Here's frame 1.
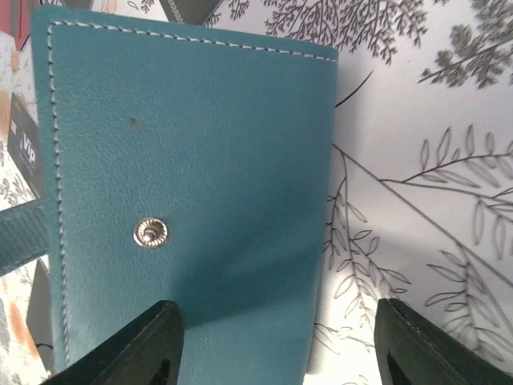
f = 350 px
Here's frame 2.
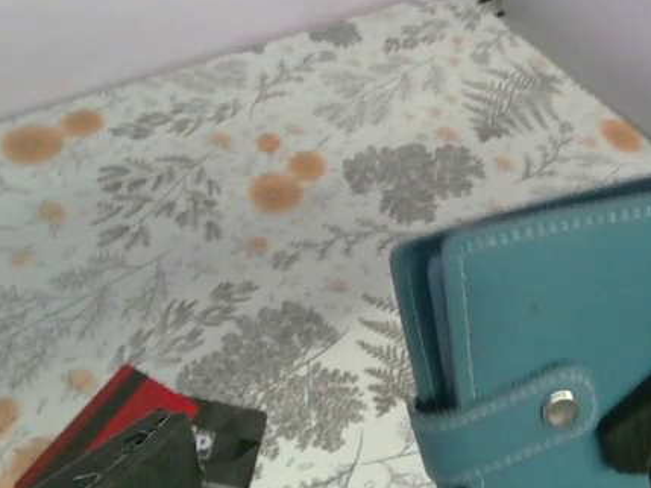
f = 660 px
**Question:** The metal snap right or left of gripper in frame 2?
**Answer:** right

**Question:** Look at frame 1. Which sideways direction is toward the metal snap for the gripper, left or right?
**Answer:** left

